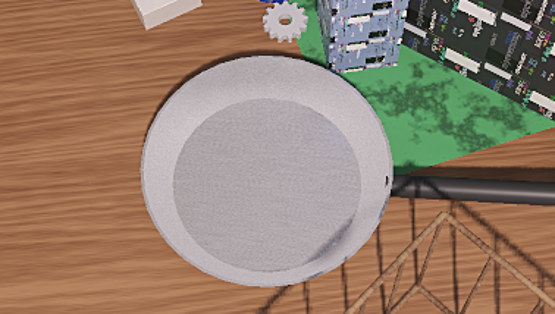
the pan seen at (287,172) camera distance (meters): 1.03
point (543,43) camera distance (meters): 0.95
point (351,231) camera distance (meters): 0.99
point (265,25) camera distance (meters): 1.09
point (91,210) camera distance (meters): 1.02
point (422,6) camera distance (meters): 1.01
